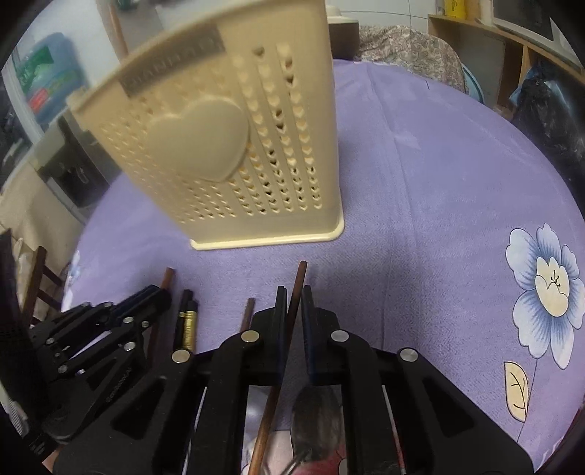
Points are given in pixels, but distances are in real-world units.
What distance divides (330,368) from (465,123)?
0.340 m

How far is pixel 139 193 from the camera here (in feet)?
0.883

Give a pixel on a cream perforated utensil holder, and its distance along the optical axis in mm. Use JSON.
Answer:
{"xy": [227, 145], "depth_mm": 97}

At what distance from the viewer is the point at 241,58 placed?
62mm

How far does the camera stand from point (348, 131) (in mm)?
239

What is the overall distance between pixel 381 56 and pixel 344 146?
53.9 cm

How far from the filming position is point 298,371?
118mm

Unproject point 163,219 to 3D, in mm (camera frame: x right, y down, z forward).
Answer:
(-144, -19, 221)

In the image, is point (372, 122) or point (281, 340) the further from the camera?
point (372, 122)

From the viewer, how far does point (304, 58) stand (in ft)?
0.205

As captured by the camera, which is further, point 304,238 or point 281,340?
point 304,238

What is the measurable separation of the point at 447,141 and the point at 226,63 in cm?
25.2

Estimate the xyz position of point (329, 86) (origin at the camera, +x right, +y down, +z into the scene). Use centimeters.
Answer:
(1.5, -6.0, 7.5)

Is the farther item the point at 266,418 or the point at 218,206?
the point at 218,206

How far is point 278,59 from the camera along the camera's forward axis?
0.063 m

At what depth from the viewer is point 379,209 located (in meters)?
0.171

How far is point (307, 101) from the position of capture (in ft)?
0.258

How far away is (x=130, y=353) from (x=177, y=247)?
125 millimetres
